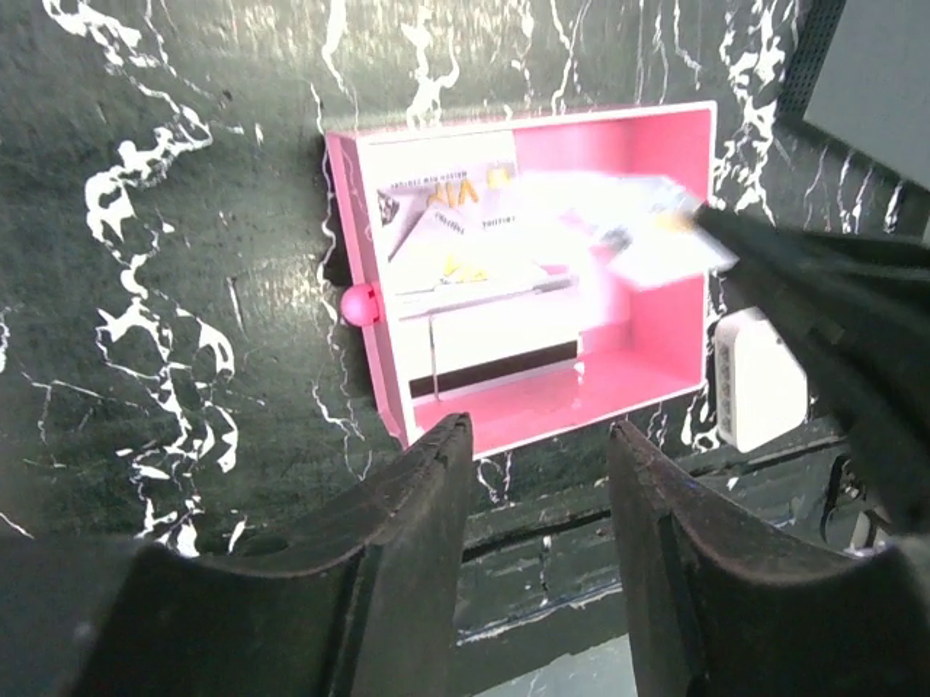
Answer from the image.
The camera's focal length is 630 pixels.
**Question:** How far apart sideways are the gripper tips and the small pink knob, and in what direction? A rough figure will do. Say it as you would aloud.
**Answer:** eight centimetres to the left

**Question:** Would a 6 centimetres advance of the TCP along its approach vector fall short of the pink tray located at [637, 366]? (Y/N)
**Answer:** Y

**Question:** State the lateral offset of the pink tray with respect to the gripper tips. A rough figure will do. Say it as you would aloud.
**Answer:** six centimetres to the right

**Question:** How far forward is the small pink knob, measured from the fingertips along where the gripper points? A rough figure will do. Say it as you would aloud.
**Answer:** eleven centimetres

